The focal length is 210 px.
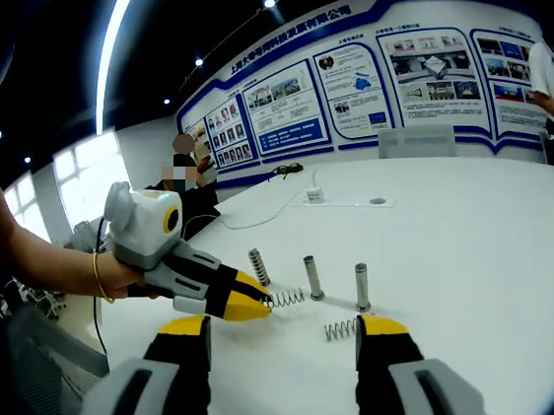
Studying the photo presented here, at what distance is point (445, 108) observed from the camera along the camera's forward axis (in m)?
1.28

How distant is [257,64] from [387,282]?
3020 millimetres

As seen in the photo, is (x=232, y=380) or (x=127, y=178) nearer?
(x=232, y=380)

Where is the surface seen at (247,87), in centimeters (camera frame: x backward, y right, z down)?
(-264.8, -43.5, -176.3)

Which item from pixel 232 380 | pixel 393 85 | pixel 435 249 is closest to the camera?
pixel 232 380

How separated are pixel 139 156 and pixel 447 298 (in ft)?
16.68

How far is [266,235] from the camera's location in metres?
0.45

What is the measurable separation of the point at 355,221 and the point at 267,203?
354 mm

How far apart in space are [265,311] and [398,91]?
217.3 cm

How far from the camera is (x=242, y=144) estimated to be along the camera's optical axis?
3222 mm

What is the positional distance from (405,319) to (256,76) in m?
3.06

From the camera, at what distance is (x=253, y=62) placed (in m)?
2.39

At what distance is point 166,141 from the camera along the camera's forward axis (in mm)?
4277

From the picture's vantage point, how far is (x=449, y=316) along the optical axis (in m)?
0.13

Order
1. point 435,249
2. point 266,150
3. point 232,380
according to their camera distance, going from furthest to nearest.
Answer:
1. point 266,150
2. point 435,249
3. point 232,380

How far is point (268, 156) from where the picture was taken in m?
2.98

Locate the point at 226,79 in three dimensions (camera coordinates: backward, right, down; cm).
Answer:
(-282.9, -83.3, -208.5)

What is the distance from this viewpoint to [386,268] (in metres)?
0.24

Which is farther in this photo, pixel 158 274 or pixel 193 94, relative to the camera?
pixel 193 94

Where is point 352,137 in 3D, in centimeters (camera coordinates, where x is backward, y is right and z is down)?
(-208.3, 81.8, -78.0)

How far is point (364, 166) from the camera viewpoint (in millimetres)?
865

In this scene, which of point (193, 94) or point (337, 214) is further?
point (193, 94)

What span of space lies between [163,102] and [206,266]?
502.6cm
